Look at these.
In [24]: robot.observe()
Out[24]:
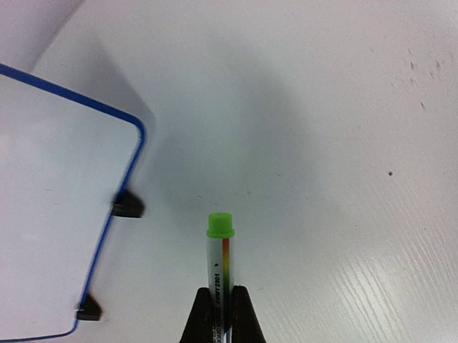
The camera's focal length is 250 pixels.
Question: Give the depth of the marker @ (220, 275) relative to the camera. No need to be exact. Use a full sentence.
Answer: The estimated depth of the marker @ (220, 275) from the camera is 9 cm.

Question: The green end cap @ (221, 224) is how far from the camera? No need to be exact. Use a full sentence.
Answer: The depth at the green end cap @ (221, 224) is 9 cm.

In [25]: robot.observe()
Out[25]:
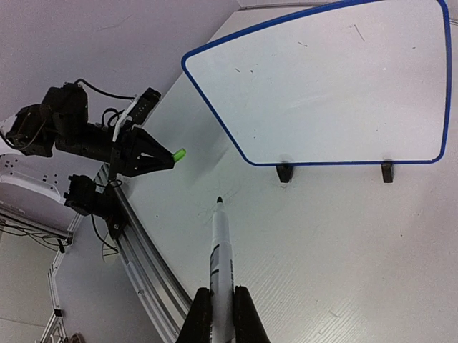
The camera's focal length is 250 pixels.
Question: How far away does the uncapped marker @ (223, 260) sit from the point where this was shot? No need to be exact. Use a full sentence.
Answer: The uncapped marker @ (223, 260) sits 10 cm from the camera.

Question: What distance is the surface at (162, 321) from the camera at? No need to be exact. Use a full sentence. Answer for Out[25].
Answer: Seen from the camera, the surface at (162, 321) lies at a depth of 39 cm.

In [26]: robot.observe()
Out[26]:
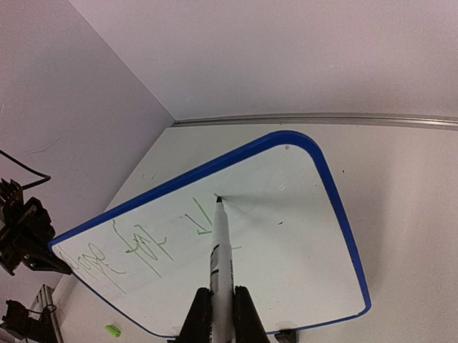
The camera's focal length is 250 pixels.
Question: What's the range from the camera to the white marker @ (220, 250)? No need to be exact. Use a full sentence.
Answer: The white marker @ (220, 250) has a depth from the camera of 11 cm.

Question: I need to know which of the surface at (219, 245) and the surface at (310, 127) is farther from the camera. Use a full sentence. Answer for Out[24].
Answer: Of the surface at (219, 245) and the surface at (310, 127), the camera is farther from the surface at (310, 127).

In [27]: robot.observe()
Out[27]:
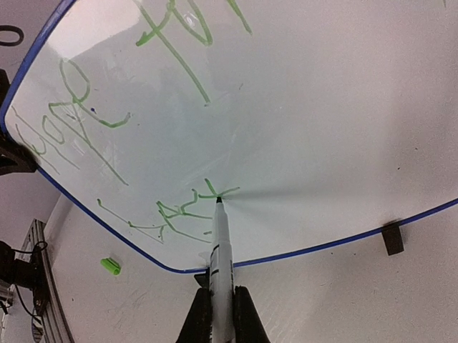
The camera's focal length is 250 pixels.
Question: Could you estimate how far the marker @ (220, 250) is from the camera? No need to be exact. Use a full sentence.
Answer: Along the camera's viewing axis, the marker @ (220, 250) is 11 cm out.

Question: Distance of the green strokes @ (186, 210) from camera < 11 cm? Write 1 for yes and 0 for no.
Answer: 0

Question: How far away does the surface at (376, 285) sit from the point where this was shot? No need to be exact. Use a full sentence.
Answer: The camera sees the surface at (376, 285) at a depth of 15 cm.

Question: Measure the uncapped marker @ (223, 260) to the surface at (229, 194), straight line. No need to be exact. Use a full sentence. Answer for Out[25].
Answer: The 3D distance between the uncapped marker @ (223, 260) and the surface at (229, 194) comes to 34 cm.

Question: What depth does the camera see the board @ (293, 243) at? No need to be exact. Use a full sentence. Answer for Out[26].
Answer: The depth of the board @ (293, 243) is 15 cm.

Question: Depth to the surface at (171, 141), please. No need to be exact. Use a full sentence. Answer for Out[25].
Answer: The surface at (171, 141) is at a depth of 62 cm.

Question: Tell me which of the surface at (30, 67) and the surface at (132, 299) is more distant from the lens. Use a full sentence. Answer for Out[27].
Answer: Ranking the surface at (30, 67) and the surface at (132, 299) by depth, the farther comes out as the surface at (132, 299).

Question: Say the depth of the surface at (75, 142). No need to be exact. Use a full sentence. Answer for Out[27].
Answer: Judging by eye, the surface at (75, 142) is 12 cm from the camera.

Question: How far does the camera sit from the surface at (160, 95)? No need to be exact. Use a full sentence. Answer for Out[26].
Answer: In camera coordinates, the surface at (160, 95) has a depth of 79 cm.

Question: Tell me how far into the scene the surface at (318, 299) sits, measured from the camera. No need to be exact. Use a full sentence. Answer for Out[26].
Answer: Along the camera's viewing axis, the surface at (318, 299) is 18 cm out.

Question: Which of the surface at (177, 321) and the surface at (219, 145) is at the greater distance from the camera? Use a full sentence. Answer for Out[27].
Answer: Of the pair the surface at (177, 321) and the surface at (219, 145), the one farther out is the surface at (177, 321).

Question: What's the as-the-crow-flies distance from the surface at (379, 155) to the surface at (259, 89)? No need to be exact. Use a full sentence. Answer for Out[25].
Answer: distance from the surface at (379, 155) to the surface at (259, 89) is roughly 18 cm

